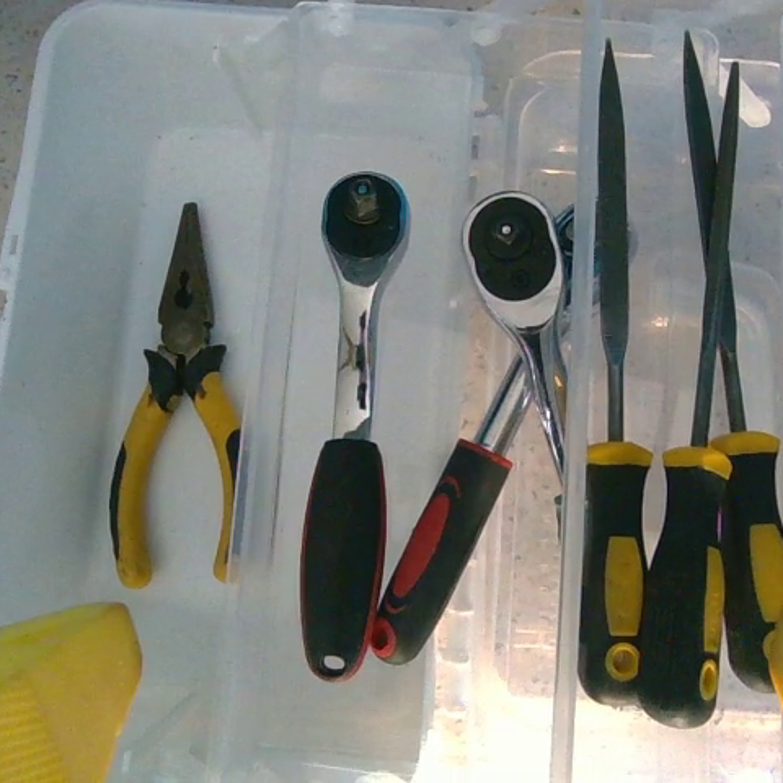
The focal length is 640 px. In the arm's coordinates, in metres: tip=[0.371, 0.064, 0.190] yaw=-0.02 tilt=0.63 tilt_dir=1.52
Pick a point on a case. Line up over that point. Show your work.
Case: pixel (75, 212)
Going straight down, the gripper lands at: (445, 574)
Offset right in the picture ≈ -0.138 m
Offset up in the picture ≈ 0.128 m
Picture right, in the arm's axes = (cos(yaw), sin(yaw)) = (cos(-0.02), sin(-0.02)) = (1.000, -0.020)
Picture up, in the arm's axes = (-sin(yaw), cos(yaw)) = (0.020, 1.000)
Move = offset right * picture right + offset up * picture up = -0.138 * (1.000, -0.020) + 0.128 * (0.020, 1.000) = (-0.135, 0.131) m
New position = tip + move = (0.371, 0.064) + (-0.135, 0.131) = (0.236, 0.195) m
Distance to move = sqrt((-0.135)^2 + 0.131^2) = 0.188 m
Lined up already (within 0.02 m)? 0.188 >= 0.02, so no
